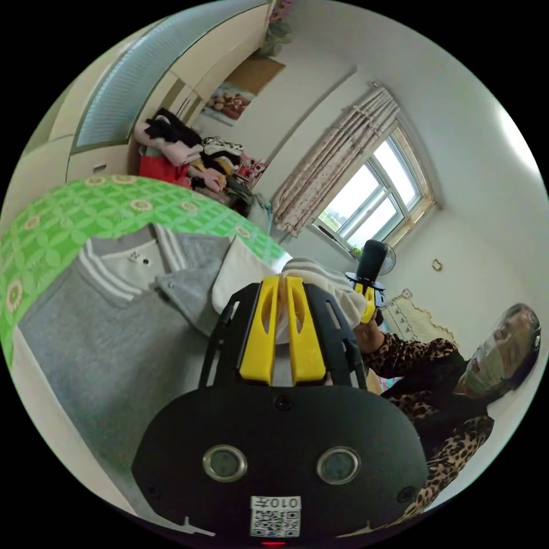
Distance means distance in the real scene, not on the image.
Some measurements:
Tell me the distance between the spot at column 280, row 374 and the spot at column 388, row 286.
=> 12 ft.
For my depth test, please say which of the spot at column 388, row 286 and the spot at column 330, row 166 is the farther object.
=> The spot at column 388, row 286.
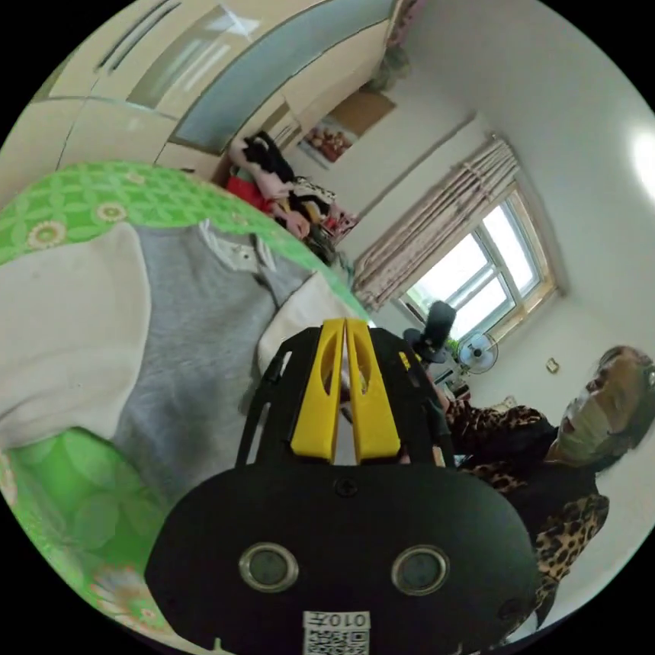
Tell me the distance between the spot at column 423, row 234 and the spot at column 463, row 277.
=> 5 ft.
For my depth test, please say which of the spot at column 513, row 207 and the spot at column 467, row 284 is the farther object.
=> The spot at column 467, row 284.
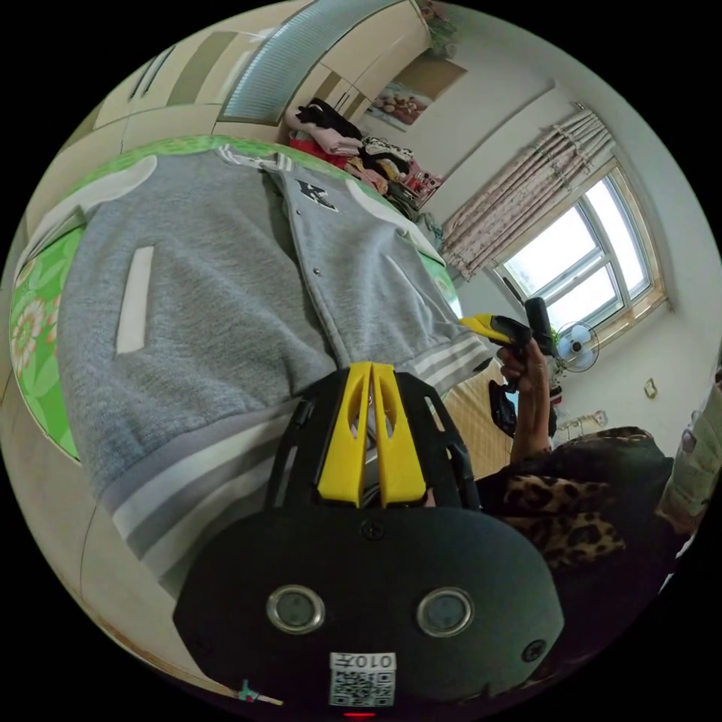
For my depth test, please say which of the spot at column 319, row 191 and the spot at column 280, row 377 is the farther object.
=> The spot at column 319, row 191.
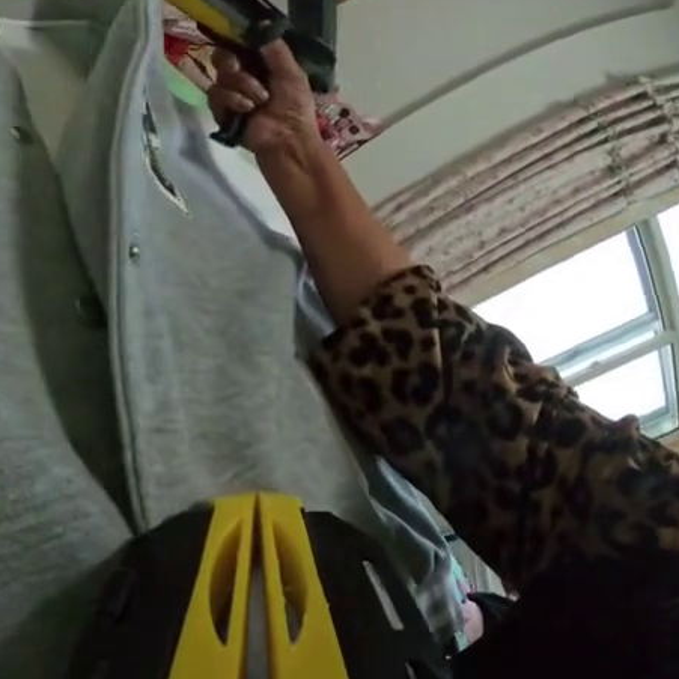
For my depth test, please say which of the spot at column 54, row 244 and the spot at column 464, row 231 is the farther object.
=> The spot at column 464, row 231.
